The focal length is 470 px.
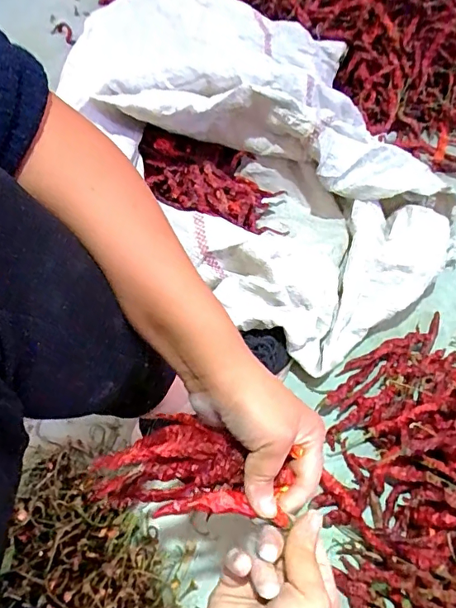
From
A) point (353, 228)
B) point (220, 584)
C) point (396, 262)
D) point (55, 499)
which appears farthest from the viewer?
point (353, 228)

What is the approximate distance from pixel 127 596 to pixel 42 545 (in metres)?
0.098

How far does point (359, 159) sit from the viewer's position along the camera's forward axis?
66.2 cm

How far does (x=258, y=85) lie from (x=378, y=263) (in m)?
0.307

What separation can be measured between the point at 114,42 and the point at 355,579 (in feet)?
3.178

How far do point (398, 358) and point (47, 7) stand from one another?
1.322 m

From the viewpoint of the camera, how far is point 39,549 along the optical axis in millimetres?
459

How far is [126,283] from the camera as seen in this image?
0.294 metres

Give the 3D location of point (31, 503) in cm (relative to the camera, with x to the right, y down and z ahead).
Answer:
(-20.4, 20.8, 49.2)

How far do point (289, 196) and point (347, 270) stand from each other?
192 mm

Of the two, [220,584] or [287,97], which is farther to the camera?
[287,97]

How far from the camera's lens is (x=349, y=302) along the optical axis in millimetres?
586

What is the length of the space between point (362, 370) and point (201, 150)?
40.3 cm

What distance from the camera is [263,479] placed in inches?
11.16

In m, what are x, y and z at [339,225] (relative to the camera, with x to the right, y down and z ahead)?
(0.165, -0.115, 0.698)

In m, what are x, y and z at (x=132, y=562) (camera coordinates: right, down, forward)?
(-0.091, 0.246, 0.451)

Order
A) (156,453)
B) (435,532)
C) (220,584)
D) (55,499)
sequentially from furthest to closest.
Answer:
1. (55,499)
2. (435,532)
3. (156,453)
4. (220,584)

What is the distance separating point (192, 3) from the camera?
76.3 cm

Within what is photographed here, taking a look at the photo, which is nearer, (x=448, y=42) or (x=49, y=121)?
(x=49, y=121)

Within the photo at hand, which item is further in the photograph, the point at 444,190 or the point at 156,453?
the point at 444,190

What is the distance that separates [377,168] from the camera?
0.657m

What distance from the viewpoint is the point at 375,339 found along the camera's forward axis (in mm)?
623

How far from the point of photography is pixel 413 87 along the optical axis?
2.832 feet
